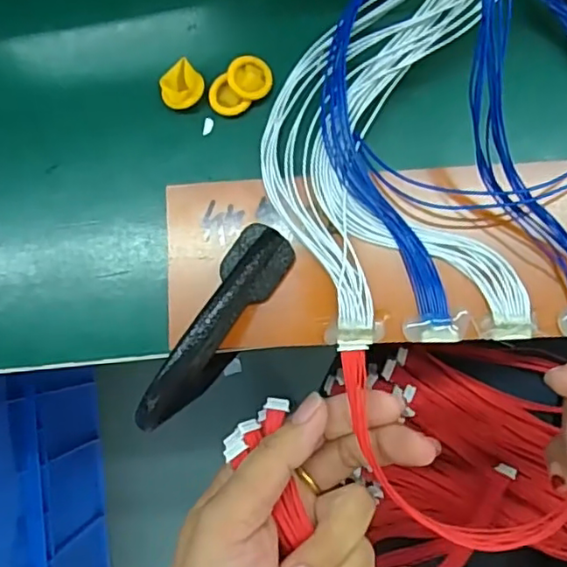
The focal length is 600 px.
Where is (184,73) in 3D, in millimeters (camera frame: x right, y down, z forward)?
(-45, -95, 272)

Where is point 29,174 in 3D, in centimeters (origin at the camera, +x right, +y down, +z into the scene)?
(-12.2, -5.2, 28.7)

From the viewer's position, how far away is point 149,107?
0.28 m

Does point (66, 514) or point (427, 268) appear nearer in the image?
point (427, 268)

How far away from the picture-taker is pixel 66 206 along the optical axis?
0.928 feet

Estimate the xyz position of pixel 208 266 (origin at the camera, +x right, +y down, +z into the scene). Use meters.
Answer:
(-0.033, -0.008, 0.265)

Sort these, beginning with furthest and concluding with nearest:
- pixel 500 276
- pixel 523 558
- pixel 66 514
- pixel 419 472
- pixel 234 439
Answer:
pixel 66 514 → pixel 523 558 → pixel 419 472 → pixel 234 439 → pixel 500 276

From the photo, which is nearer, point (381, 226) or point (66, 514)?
point (381, 226)

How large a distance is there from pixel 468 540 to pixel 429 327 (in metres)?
0.09

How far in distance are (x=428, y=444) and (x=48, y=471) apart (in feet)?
2.35

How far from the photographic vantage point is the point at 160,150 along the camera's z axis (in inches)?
11.00

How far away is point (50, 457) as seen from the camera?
0.83 meters

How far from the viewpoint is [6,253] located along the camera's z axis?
11.26 inches

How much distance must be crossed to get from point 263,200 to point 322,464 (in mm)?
124

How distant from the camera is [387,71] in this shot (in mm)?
255

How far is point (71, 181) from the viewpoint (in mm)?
284

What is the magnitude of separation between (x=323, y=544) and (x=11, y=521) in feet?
2.09

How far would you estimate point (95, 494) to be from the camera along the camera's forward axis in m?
0.93

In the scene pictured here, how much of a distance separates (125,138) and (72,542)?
2.463ft

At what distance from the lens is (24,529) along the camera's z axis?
0.76 meters

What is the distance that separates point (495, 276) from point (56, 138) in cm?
21.2

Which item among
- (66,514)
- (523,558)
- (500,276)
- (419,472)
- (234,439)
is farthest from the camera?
(66,514)

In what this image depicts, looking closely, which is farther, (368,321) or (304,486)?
(304,486)
